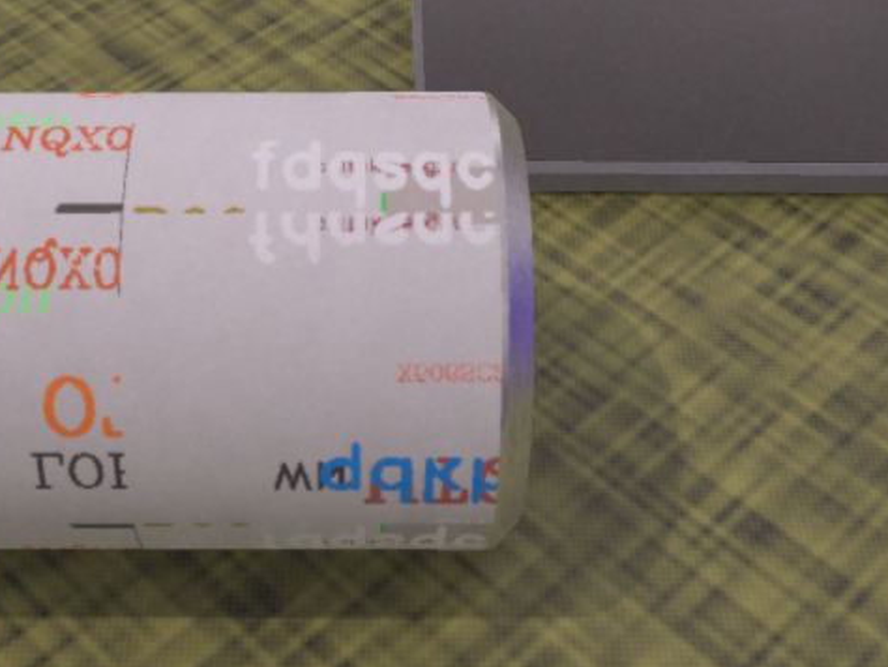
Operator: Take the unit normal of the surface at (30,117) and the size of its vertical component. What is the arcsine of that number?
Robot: About 75°
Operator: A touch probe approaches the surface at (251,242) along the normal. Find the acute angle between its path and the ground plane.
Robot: About 67°
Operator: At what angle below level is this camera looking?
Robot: About 48°
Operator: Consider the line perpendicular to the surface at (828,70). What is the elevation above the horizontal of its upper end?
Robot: About 90°
